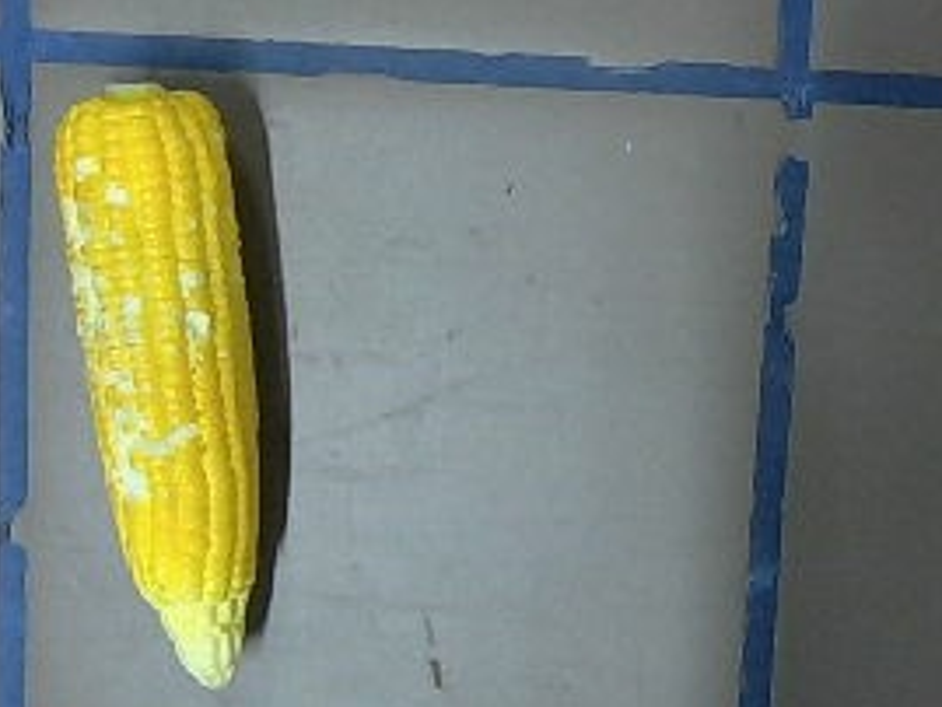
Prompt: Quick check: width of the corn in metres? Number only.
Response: 0.045

